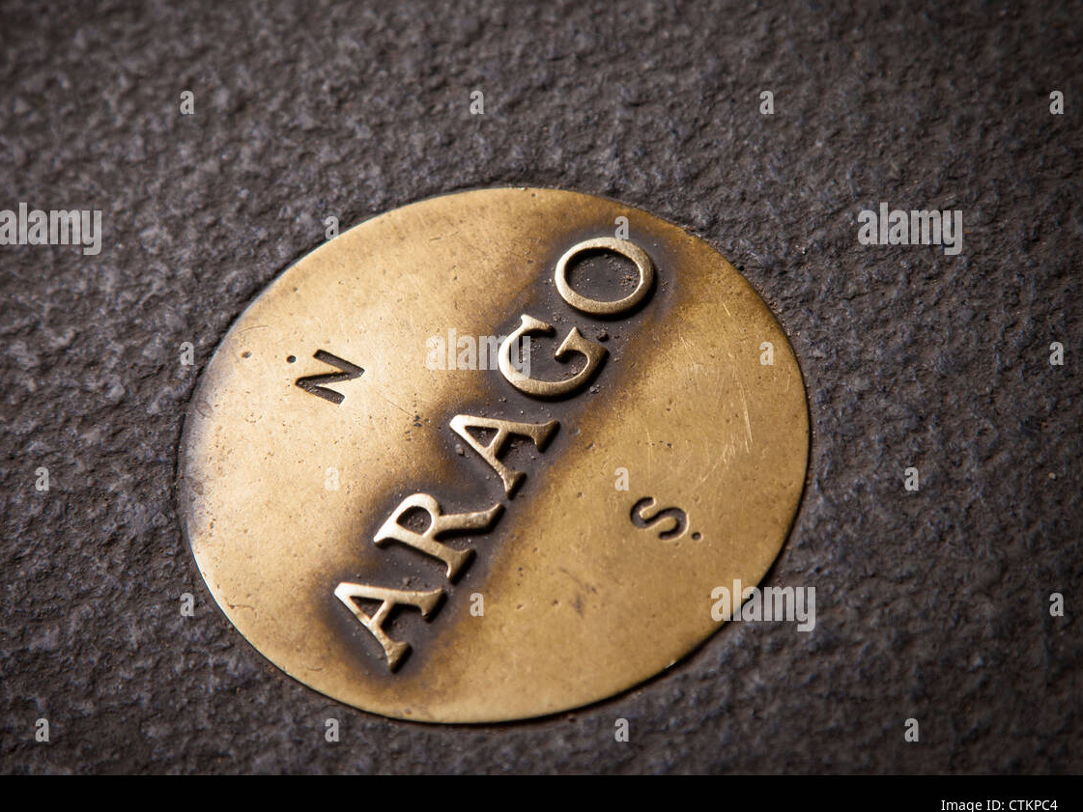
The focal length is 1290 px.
The camera's distance to the circular brass disc at (577, 505) comes out to 24 centimetres.
Seen from the camera, the point at (811, 564) lies at a depth of 24 centimetres.
The distance of the point at (544, 193) from the circular brass disc at (577, 505) is about 7 centimetres.
The point at (110, 658) lies at roughly 24 centimetres from the camera.
The point at (544, 193) sits 26 centimetres from the camera.
The camera depth at the point at (136, 211) is 27 centimetres.
